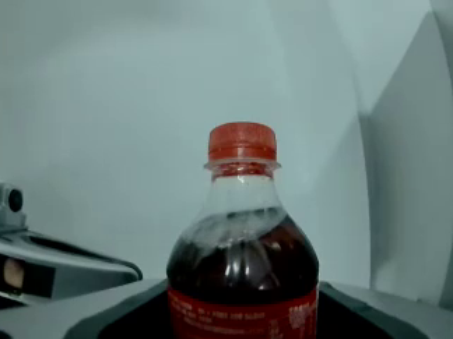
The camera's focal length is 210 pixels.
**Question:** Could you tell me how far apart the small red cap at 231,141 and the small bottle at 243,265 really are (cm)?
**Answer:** 4.5 centimetres

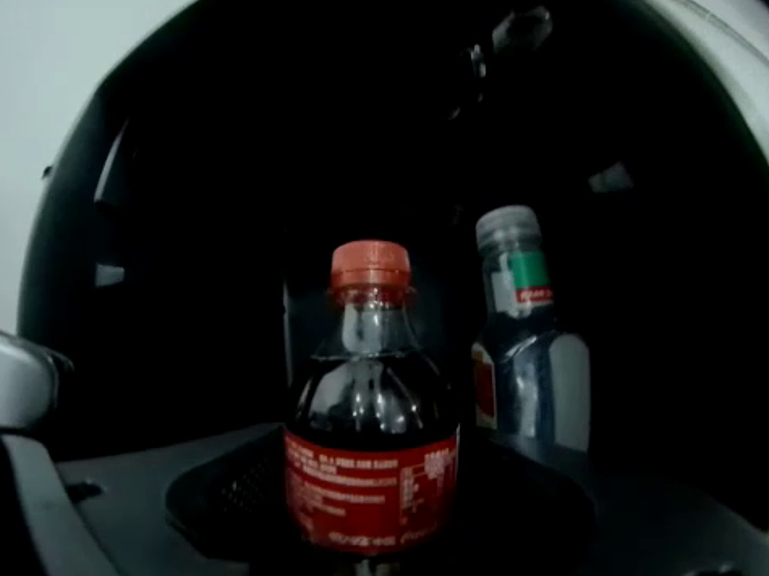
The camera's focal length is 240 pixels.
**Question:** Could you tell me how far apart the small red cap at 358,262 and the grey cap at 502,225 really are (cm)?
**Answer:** 10.5 centimetres

